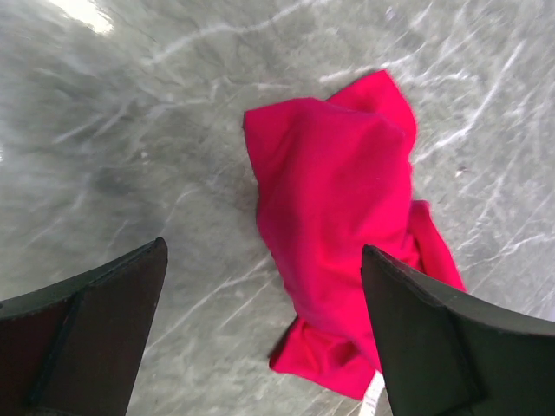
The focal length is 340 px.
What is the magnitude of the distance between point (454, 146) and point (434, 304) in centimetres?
27.3

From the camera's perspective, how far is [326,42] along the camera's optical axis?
20.4 centimetres

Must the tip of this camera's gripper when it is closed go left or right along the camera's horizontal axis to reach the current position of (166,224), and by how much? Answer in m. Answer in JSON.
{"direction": "left", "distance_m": 0.058}

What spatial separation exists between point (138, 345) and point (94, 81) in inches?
4.58

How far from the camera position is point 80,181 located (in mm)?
165

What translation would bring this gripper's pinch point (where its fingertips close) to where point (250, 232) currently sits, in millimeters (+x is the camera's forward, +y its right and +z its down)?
(80, -12, -3)

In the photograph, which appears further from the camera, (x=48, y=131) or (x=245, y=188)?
(x=245, y=188)

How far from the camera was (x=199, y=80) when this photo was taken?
0.576ft

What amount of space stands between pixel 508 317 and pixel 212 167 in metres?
0.160

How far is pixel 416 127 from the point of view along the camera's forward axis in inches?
10.78

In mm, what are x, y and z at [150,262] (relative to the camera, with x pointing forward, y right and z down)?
(130, -48, 20)

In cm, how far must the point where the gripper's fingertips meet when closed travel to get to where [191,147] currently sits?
7.6

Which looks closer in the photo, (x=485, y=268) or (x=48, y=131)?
(x=48, y=131)

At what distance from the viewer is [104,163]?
0.550 feet

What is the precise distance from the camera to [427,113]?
0.274m

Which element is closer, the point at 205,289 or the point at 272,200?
the point at 272,200

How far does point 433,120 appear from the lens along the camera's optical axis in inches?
11.07

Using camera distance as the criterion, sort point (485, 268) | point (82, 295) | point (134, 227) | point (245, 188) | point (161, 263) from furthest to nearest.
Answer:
point (485, 268) → point (245, 188) → point (134, 227) → point (161, 263) → point (82, 295)

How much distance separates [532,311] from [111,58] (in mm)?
778

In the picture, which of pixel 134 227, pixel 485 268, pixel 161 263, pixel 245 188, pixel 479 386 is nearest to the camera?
pixel 479 386

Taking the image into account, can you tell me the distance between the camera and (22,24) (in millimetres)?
134

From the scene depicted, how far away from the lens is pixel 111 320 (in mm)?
101

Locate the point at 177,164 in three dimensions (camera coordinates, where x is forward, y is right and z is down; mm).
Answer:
(186, -54, -25)

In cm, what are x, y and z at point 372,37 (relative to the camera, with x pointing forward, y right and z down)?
(22.0, 6.3, -11.3)

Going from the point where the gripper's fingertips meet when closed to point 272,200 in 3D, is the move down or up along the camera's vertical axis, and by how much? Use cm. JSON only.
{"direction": "up", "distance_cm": 2.4}

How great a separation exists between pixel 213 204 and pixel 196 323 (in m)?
0.089

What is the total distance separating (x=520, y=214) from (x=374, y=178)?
0.358m
